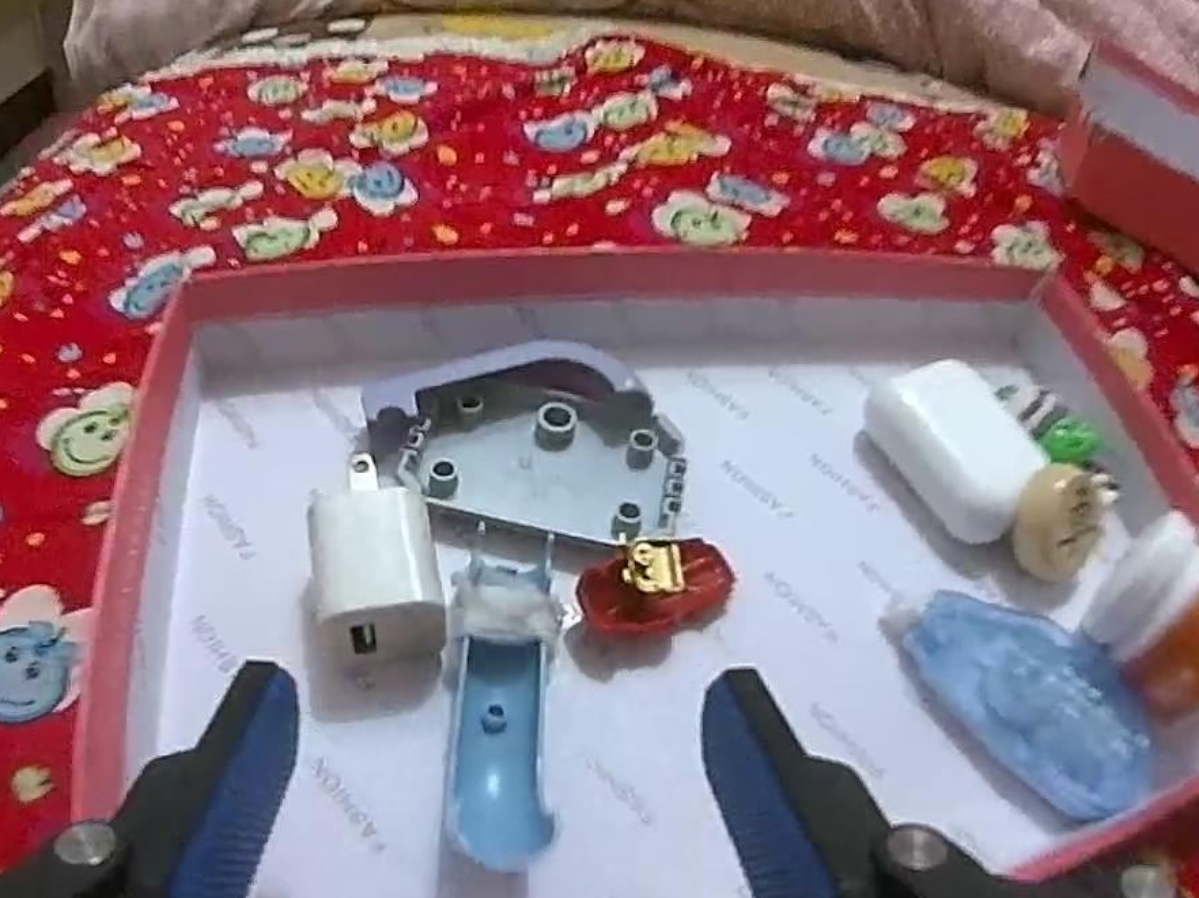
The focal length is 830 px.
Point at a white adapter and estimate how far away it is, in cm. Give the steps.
Pixel: (374, 559)
Edges: (311, 559), (435, 553)
Apparent span = sqrt((435 - 311)^2 + (559 - 553)^2) = 124 px
Real span: about 2.5 cm
Depth = focal length * real span / apparent span = 830 * 2.5 / 124 = 16.7 cm
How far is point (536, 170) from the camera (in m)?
0.348
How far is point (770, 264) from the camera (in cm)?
22.7
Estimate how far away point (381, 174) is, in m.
0.330
